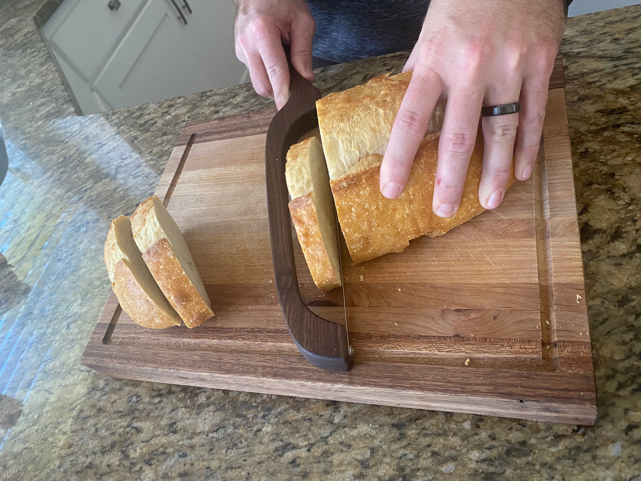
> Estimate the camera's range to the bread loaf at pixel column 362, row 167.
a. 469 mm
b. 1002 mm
a
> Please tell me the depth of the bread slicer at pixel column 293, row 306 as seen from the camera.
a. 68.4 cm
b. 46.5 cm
b
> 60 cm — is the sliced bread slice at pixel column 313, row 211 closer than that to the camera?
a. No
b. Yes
b
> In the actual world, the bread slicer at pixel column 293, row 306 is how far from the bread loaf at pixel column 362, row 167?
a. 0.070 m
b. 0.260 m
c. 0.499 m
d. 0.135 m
d
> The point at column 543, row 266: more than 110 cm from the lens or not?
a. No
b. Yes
a
